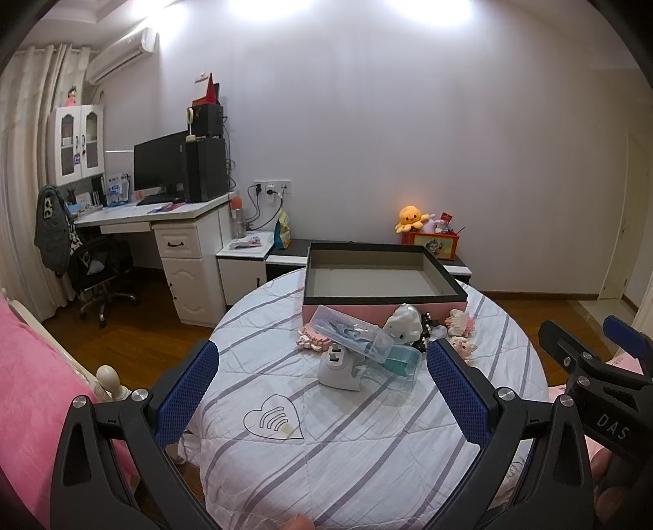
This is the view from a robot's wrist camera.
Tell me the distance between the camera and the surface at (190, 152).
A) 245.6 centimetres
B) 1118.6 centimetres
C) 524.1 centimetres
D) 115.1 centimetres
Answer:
D) 115.1 centimetres
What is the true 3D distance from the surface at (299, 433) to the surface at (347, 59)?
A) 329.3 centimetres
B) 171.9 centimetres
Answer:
B) 171.9 centimetres
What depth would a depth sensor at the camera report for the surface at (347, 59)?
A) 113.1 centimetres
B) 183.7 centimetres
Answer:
A) 113.1 centimetres
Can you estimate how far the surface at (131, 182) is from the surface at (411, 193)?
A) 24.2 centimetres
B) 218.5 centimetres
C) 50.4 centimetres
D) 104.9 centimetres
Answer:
B) 218.5 centimetres
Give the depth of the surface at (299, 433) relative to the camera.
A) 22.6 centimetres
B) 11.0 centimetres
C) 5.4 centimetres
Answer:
A) 22.6 centimetres
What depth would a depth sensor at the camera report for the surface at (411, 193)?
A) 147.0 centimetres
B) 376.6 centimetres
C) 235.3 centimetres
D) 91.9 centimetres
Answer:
A) 147.0 centimetres
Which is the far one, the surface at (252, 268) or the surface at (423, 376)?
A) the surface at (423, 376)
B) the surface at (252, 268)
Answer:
B) the surface at (252, 268)
